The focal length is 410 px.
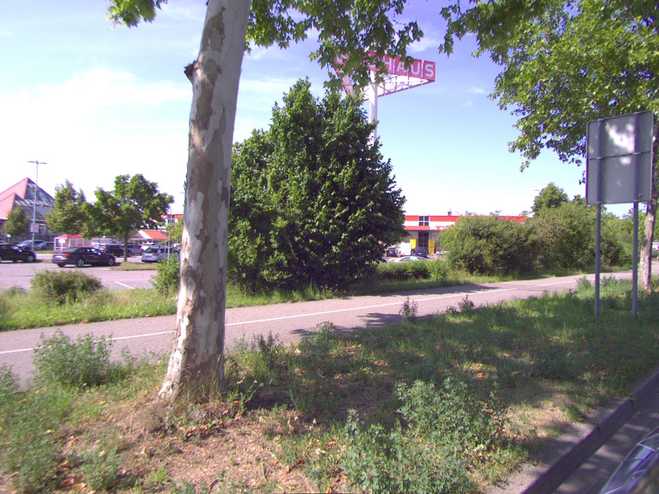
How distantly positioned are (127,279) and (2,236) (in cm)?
6667

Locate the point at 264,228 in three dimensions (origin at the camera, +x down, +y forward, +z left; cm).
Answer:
(-54, 1199, 192)

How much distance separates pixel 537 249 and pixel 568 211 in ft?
19.9

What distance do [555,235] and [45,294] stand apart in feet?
95.7

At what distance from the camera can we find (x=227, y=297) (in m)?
10.4

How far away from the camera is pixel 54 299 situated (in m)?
8.77

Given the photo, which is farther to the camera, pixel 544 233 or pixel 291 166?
pixel 544 233

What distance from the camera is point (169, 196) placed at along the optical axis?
106ft

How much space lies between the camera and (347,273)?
46.9 ft

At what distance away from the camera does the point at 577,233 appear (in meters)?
29.5

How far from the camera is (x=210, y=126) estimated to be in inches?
123

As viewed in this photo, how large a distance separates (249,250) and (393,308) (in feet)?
13.3

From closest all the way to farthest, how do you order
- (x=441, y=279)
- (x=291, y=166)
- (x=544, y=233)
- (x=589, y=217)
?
(x=291, y=166) → (x=441, y=279) → (x=544, y=233) → (x=589, y=217)

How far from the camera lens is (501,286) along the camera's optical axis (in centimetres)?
1605

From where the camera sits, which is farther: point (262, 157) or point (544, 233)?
point (544, 233)

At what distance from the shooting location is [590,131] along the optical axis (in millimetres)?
8636

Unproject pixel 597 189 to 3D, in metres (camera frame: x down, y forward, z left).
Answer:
(-1.15, 8.66, -5.60)

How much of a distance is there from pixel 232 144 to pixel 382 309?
6.94 m

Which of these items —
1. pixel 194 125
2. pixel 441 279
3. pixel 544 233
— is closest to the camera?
pixel 194 125

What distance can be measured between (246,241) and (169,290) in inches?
99.1

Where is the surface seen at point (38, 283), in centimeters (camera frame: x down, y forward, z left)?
(75, 874, 629)

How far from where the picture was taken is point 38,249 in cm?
5789

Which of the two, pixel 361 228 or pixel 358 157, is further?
pixel 358 157
